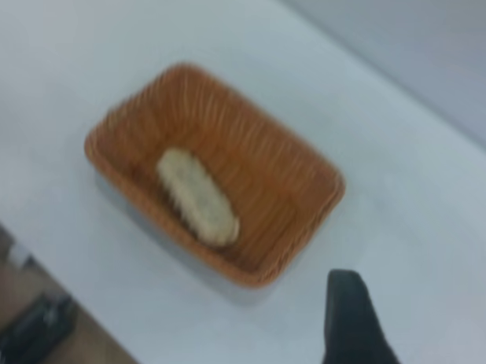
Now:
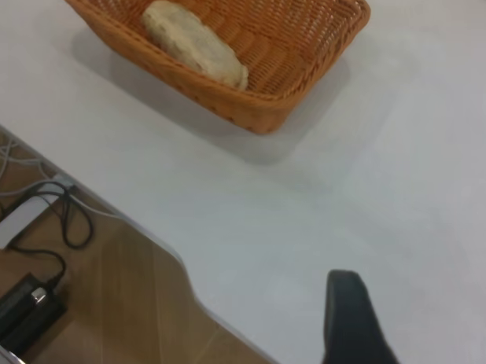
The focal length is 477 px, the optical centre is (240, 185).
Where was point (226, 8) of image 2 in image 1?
[228, 149]
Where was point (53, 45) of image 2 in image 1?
[79, 178]
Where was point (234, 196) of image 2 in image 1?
[219, 337]
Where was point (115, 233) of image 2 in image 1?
hidden
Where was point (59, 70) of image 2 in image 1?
[83, 204]
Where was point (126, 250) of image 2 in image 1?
hidden
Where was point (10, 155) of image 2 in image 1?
hidden
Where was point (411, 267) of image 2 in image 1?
out of view
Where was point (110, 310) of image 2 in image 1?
hidden
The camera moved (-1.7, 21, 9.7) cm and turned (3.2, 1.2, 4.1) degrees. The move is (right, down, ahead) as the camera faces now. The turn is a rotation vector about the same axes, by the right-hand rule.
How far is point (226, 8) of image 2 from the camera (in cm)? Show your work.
Match in image 1: (228, 149)
Lens distortion: small
Without the rotation = (228, 149) rotated by (-3.2, -1.2, -4.1) degrees = (216, 177)
Shift in y = 177 - 8 = 169 px
Pixels from centre = 177 - 185 = -8 px
Depth = (focal length * move down - pixels from centre * move ahead) / shift = (477 * 21 - (-8) * 9.7) / 169 = (10017 - (-77.6)) / 169 = 10094.6 / 169 = 59.7 cm
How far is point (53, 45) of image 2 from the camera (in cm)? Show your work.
Match in image 1: (79, 178)
Lens distortion: small
Without the rotation = (79, 178) rotated by (-3.2, -1.2, -4.1) degrees = (68, 217)
Shift in y = 217 - 45 = 172 px
Pixels from centre = 217 - 185 = 32 px
Depth = (focal length * move down - pixels from centre * move ahead) / shift = (477 * 21 - 32 * 9.7) / 172 = (10017 - 310.4) / 172 = 9706.6 / 172 = 56.4 cm
